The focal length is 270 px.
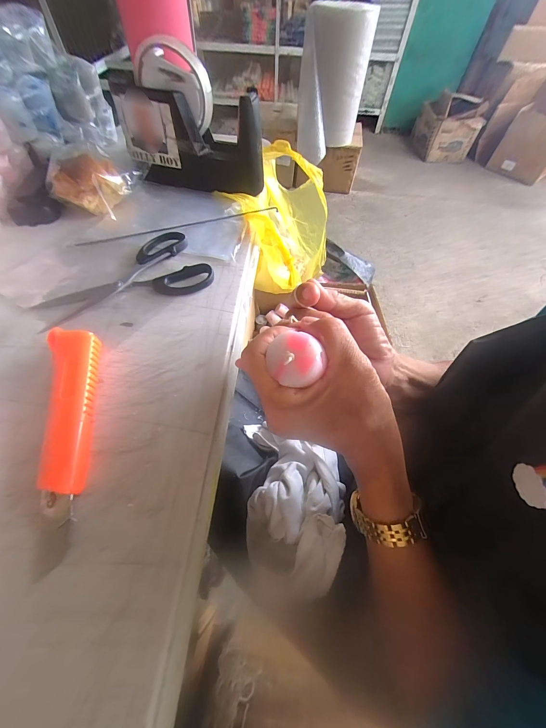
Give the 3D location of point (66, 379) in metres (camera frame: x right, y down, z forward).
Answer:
(-0.156, 0.012, 0.202)

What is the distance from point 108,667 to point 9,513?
4.22 inches

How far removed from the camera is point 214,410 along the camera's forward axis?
8.66 inches

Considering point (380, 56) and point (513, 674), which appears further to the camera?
point (380, 56)

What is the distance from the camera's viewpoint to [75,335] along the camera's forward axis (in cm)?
21.8

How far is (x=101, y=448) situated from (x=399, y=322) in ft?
4.199

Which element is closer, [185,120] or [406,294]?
[185,120]

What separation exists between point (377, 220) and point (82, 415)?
187.5cm

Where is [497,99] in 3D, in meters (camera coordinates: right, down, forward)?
(1.514, -1.780, 1.805)

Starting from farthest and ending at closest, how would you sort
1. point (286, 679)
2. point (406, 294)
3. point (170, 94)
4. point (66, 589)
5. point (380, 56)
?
1. point (380, 56)
2. point (406, 294)
3. point (286, 679)
4. point (170, 94)
5. point (66, 589)

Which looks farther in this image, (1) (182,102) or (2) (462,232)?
(2) (462,232)

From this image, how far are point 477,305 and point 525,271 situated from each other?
17.69 inches

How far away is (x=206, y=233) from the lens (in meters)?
0.331

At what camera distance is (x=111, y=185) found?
1.099 feet

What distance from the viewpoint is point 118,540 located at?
0.547ft

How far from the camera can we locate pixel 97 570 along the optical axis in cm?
15.8

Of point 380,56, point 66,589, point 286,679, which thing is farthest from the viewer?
point 380,56

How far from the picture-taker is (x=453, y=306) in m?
1.306

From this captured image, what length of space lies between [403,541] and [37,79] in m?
0.632

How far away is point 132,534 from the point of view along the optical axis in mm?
169

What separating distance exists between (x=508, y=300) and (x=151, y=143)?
1.655 m

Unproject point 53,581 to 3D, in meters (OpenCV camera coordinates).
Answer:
(-0.126, 0.125, 0.154)

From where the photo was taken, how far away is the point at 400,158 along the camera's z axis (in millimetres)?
2129
